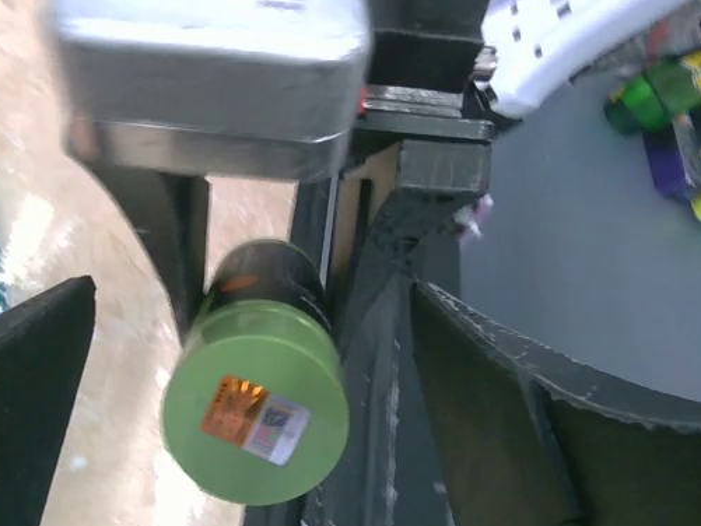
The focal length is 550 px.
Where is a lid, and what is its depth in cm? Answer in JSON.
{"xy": [253, 406], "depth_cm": 15.2}
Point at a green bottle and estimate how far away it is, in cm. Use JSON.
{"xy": [677, 84], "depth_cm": 63.5}
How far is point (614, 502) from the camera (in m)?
0.060
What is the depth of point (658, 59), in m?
0.659
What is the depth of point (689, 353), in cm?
56.3
